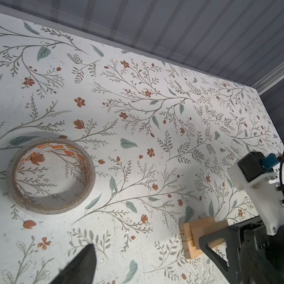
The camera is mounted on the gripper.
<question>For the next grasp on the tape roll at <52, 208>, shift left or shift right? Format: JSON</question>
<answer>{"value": "left"}</answer>
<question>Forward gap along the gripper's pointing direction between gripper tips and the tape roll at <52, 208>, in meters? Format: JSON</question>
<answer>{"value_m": 0.096}</answer>
